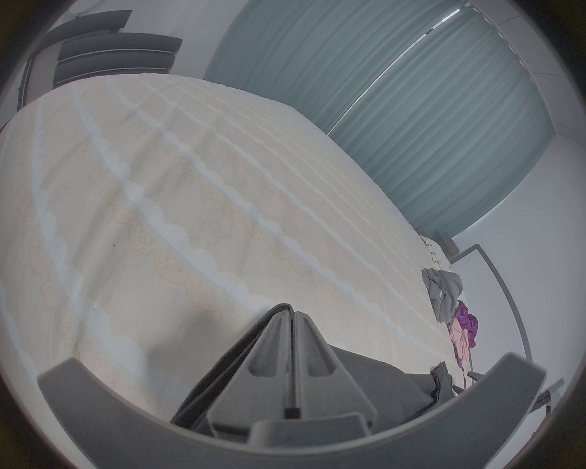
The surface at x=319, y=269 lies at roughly 17.5 centimetres from the camera.
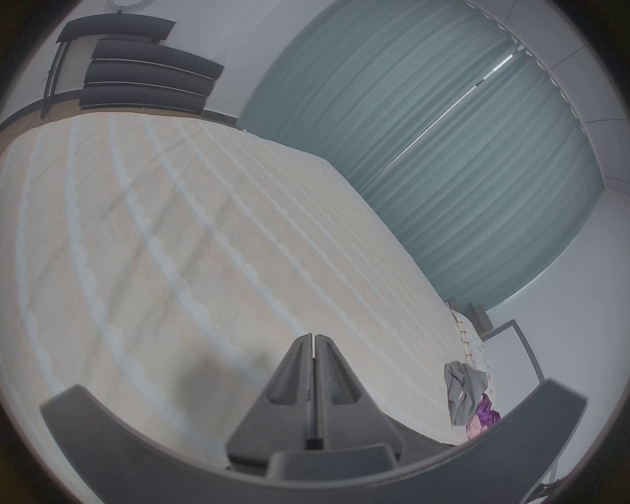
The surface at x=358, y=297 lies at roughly 32.7 centimetres from the camera.
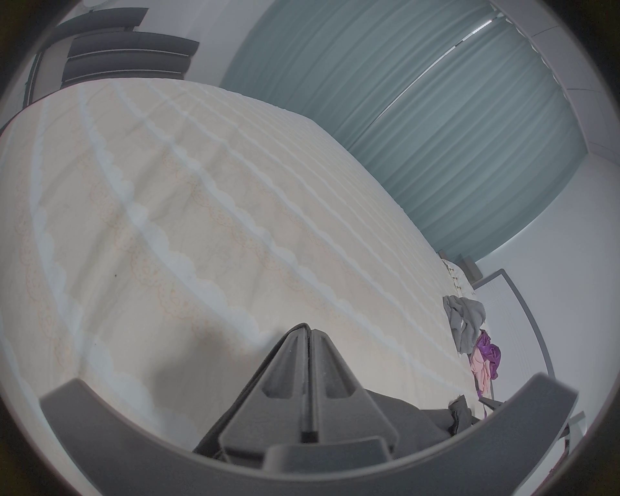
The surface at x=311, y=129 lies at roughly 72.4 centimetres from the camera.
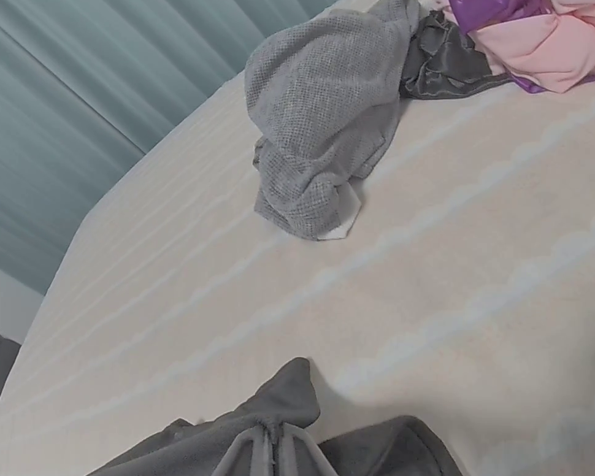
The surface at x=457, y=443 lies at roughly 12.3 centimetres from the camera.
